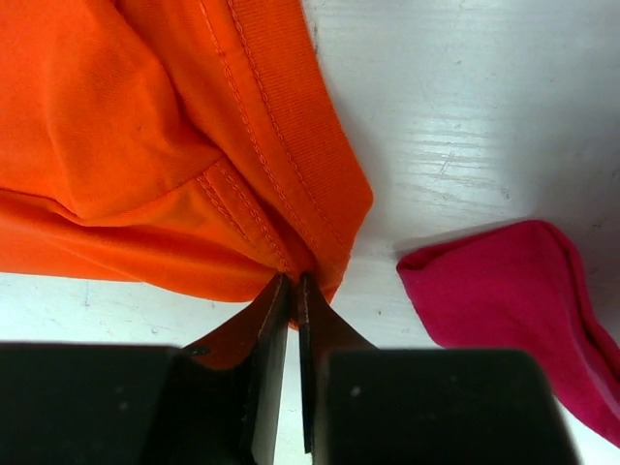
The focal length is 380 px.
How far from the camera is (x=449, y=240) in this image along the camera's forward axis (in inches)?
5.81

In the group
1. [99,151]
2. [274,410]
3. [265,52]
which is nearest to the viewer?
[274,410]

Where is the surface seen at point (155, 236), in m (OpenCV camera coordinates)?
(-0.064, -0.001, 0.157)

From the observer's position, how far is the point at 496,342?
0.162m

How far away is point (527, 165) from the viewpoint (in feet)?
0.413

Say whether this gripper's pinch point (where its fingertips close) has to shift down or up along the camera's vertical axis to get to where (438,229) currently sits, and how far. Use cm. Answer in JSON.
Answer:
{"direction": "up", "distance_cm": 2.0}

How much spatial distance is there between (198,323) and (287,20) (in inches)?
5.93

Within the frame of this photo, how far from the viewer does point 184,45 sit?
12.0cm

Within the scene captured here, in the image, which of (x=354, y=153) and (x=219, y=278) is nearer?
(x=354, y=153)

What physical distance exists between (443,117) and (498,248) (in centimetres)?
5.4

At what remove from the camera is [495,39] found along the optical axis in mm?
107

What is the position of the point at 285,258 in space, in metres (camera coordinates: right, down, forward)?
(-0.009, 0.007, 0.143)

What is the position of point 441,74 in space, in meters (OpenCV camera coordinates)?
(0.040, -0.050, 0.115)

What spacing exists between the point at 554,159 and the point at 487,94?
0.106ft

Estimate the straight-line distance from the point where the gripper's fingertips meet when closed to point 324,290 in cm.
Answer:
1.4

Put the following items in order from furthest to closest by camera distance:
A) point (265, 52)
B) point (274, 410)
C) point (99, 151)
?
1. point (99, 151)
2. point (265, 52)
3. point (274, 410)

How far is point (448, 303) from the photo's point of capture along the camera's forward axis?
15.8cm

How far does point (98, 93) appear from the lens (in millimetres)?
128

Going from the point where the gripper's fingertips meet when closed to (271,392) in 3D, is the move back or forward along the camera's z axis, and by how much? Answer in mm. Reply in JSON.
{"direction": "back", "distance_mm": 60}

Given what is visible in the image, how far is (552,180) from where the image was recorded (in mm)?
127

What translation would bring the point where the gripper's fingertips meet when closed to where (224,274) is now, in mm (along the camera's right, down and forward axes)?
(-29, -2, 5)

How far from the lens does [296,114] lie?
0.408 ft

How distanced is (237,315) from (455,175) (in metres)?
0.088

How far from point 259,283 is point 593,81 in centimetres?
12.9

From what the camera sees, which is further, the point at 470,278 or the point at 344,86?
the point at 470,278

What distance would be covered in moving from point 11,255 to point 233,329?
0.162m

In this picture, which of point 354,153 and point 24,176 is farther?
point 24,176
